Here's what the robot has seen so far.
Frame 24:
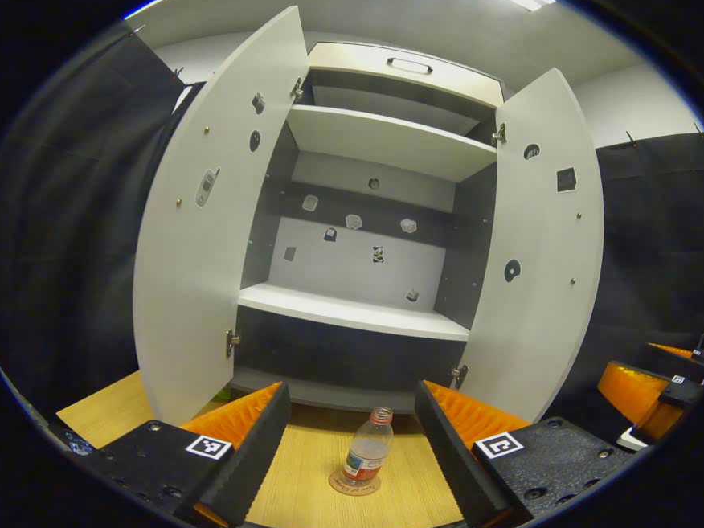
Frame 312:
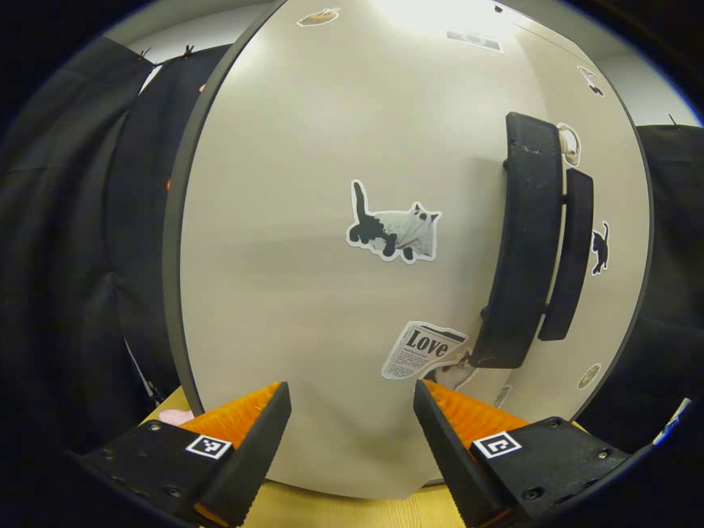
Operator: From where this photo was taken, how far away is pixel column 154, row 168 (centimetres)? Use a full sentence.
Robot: From where the picture was taken, pixel column 154, row 168 is about 55.6 centimeters away.
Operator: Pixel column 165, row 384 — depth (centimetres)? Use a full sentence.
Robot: From the viewpoint of this photo, pixel column 165, row 384 is 65.2 centimeters away.
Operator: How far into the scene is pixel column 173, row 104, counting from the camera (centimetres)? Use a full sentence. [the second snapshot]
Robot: Pixel column 173, row 104 lies at roughly 52.3 centimeters from the camera.
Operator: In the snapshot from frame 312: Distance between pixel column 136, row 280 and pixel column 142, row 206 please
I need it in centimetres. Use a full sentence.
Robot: Pixel column 136, row 280 and pixel column 142, row 206 sit about 25.8 centimeters from each other.
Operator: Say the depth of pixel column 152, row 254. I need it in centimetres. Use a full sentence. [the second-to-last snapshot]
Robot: Relative to the camera, pixel column 152, row 254 sits at a depth of 19.3 centimeters.
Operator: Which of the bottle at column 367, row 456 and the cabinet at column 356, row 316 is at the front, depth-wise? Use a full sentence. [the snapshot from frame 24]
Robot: Of the bottle at column 367, row 456 and the cabinet at column 356, row 316, the one in front from the camera's view is the bottle.
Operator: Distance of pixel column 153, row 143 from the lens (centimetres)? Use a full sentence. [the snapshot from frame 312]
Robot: Judging by eye, pixel column 153, row 143 is 53.8 centimeters from the camera.
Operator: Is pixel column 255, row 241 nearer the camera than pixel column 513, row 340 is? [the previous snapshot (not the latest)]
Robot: No
